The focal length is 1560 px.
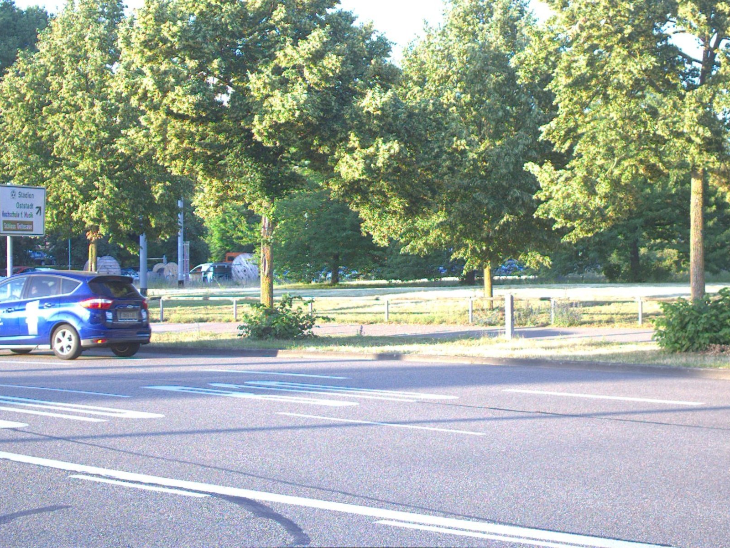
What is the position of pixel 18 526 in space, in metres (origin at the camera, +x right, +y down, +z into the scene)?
(-2.08, 1.50, 9.38)

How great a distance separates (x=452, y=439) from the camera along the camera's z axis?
14427 mm

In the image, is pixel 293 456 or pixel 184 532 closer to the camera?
pixel 184 532

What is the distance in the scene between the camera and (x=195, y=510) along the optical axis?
10.1 meters

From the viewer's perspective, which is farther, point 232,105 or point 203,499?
point 232,105

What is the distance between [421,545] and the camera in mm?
8822

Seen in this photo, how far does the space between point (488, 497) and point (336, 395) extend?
29.5 ft

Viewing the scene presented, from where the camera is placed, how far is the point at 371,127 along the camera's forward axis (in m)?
31.5

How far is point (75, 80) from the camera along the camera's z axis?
4333 cm

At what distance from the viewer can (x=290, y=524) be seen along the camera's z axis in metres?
9.40

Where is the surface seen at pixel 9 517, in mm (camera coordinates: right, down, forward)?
(-2226, 1513, 9793)

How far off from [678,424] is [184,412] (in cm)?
527

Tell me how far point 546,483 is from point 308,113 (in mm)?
19542

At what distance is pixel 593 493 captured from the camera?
35.8 feet

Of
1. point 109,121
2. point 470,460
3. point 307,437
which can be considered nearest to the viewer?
point 470,460

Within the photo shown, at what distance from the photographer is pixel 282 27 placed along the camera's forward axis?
31.8 m

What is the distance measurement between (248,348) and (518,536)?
2135 centimetres

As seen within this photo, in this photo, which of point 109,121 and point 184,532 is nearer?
point 184,532

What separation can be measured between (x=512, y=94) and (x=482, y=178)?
212cm

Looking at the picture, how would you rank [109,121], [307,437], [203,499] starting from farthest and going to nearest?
1. [109,121]
2. [307,437]
3. [203,499]

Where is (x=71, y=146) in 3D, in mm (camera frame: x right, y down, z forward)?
(-8766, -3777, 46738)

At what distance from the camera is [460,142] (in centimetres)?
3218

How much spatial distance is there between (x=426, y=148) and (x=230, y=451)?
20.5 m
